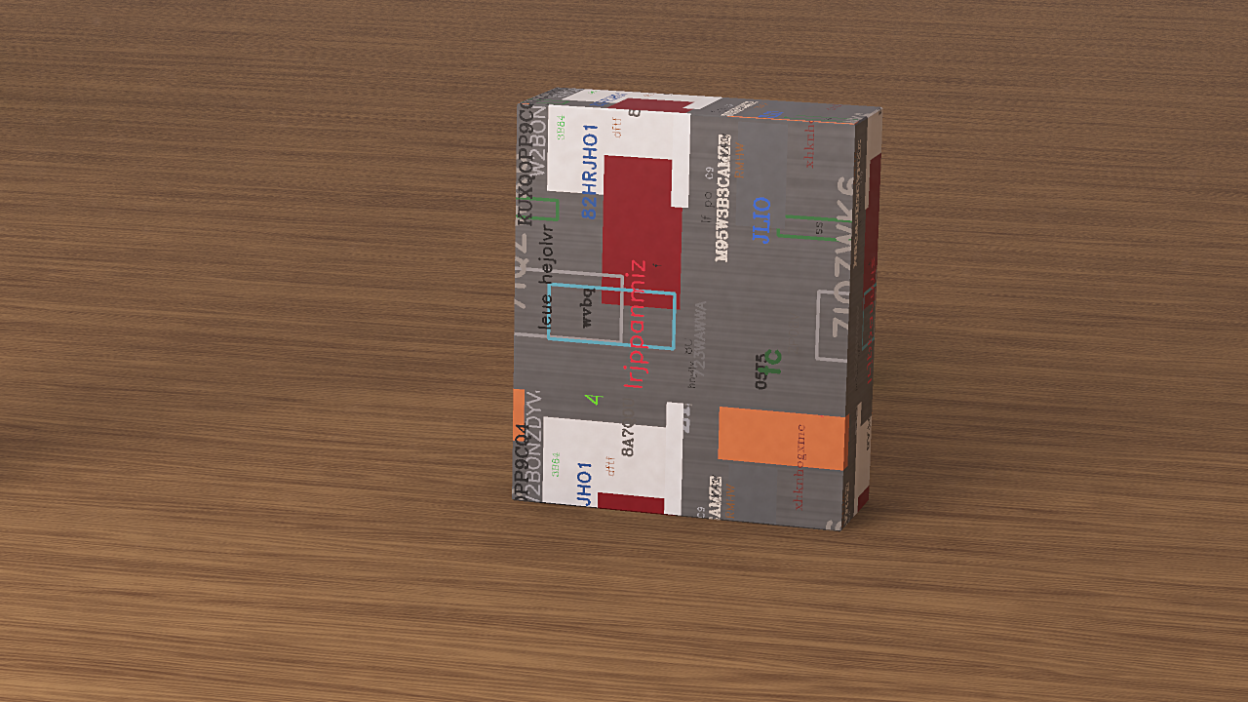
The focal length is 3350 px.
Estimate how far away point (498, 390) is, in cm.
185.6
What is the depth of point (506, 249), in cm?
227.0
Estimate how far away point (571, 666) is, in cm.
137.1
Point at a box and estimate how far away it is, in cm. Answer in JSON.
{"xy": [695, 305], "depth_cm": 157.9}
